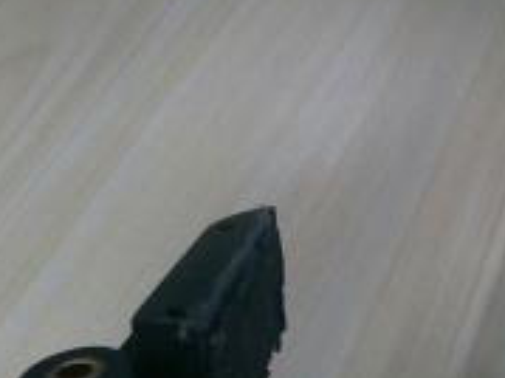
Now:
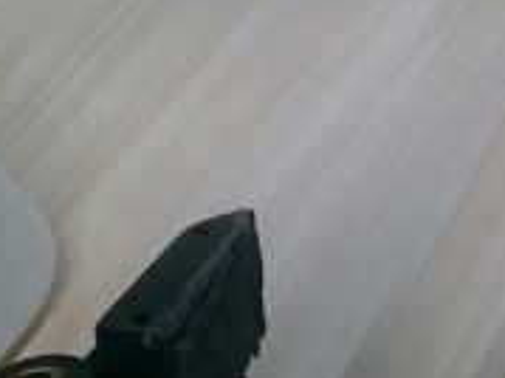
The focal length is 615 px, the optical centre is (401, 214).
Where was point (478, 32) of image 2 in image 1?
[356, 186]
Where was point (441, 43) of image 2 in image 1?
[318, 204]
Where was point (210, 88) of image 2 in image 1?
[69, 279]
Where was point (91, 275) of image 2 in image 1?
out of view
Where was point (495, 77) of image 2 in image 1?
[375, 239]
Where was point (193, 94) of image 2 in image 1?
[51, 288]
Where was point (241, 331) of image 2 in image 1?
on the gripper
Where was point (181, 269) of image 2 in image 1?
on the gripper
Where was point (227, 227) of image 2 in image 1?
on the gripper
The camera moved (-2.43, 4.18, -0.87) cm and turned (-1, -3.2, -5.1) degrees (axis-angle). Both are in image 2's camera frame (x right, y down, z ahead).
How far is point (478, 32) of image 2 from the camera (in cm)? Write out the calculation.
Same point in image 1: (356, 186)
Lens distortion: small
With the camera's turn undone = (356, 186) rotated by (1, 3.2, 5.1) degrees = (393, 173)
Parallax in y = 173 - 32 = 141 px
Pixels from centre = 173 - 214 = -41 px
Depth = (focal length * move down - pixels from centre * move ahead) / parallax = (615 * 4.18 - (-41) * (-0.87)) / 141 = (2570.7 - 35.67) / 141 = 2535.03 / 141 = 18.0 cm
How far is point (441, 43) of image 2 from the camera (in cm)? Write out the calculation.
Same point in image 1: (318, 204)
Lens distortion: small
With the camera's turn undone = (318, 204) rotated by (1, 3.2, 5.1) degrees = (354, 188)
Parallax in y = 188 - 43 = 145 px
Pixels from centre = 188 - 214 = -26 px
Depth = (focal length * move down - pixels from centre * move ahead) / parallax = (615 * 4.18 - (-26) * (-0.87)) / 145 = (2570.7 - 22.62) / 145 = 2548.08 / 145 = 17.6 cm
